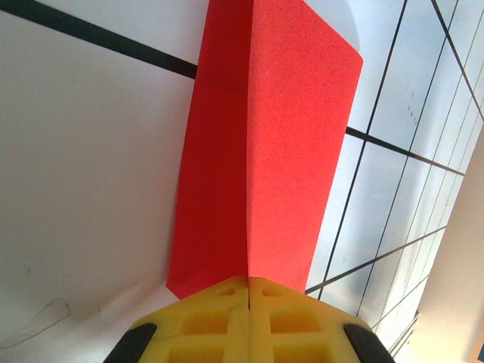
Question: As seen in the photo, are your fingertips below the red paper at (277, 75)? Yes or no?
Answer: Yes

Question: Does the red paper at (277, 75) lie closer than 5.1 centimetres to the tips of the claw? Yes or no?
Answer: No

